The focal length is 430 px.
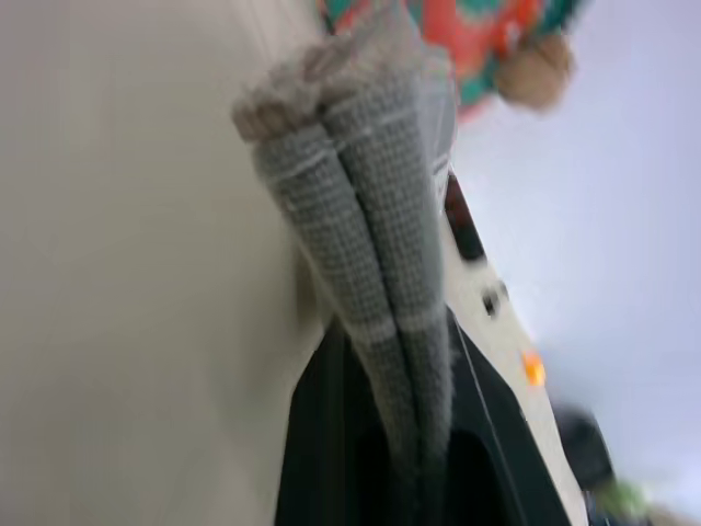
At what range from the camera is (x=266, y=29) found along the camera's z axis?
232 mm

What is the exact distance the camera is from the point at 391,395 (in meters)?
0.06

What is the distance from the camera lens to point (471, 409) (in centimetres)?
6.1

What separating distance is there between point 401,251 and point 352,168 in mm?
12

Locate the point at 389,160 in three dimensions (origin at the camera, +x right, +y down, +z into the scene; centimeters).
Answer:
(0.5, -1.3, 5.3)

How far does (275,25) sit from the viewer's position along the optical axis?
24.5 cm

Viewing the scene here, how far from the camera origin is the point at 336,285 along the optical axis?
58mm

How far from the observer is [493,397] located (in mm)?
64

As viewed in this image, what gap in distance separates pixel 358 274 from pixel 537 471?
0.116ft

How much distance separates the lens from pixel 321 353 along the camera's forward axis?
73mm

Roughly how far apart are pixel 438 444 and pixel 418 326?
0.056 feet

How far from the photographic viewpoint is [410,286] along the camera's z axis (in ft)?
0.19

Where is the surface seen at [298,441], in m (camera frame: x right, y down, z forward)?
(-0.007, 0.024, 0.058)

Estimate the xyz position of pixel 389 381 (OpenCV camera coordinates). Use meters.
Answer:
(0.005, 0.016, 0.059)

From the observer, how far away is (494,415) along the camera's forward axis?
0.201ft
